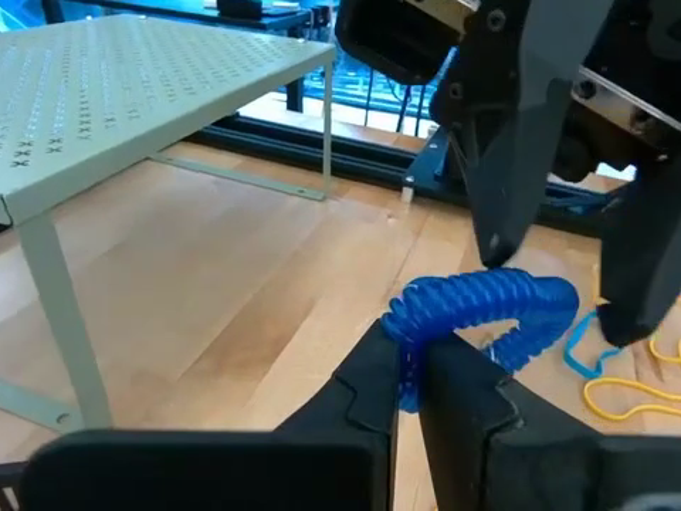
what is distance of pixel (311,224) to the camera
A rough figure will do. about 45 cm
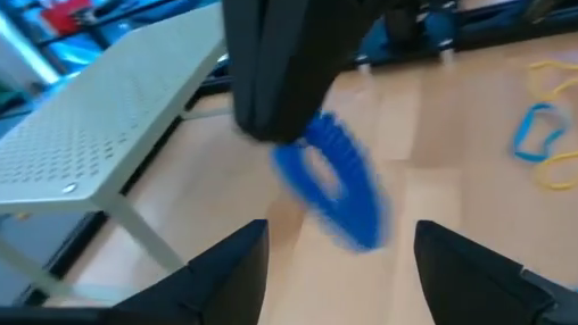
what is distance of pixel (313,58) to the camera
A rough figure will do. about 8 cm
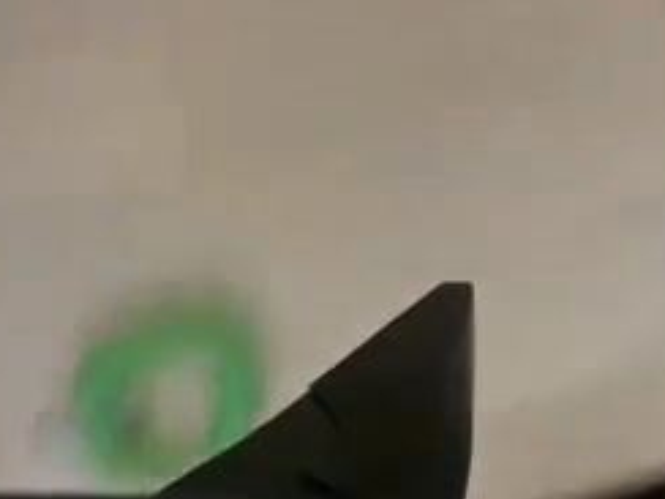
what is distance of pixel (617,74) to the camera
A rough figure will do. about 17 cm
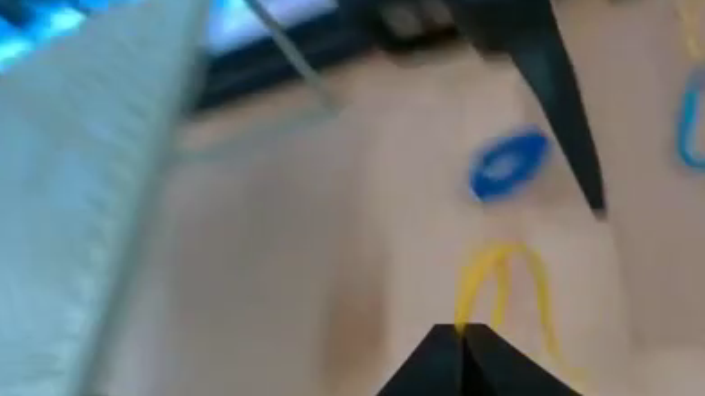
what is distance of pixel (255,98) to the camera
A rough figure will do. about 58 cm
